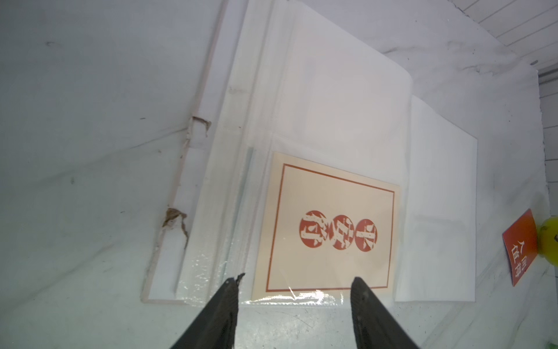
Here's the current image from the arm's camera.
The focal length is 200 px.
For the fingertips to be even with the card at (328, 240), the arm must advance 0.08 meters.
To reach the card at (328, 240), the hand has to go right.
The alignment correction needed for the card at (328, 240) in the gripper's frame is 0.04 meters right and 0.05 meters down.
